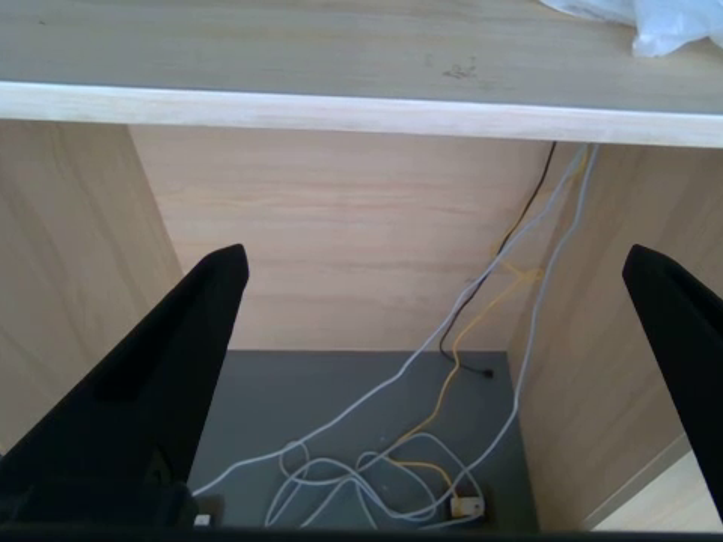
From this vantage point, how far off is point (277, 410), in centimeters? Roughly 116.8cm
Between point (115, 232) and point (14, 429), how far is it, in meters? Roughly 0.323m
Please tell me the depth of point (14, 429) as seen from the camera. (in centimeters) Roughly 57.1cm
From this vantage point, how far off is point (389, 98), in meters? Roughly 0.204m
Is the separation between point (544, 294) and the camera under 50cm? No
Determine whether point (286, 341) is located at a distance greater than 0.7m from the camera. Yes
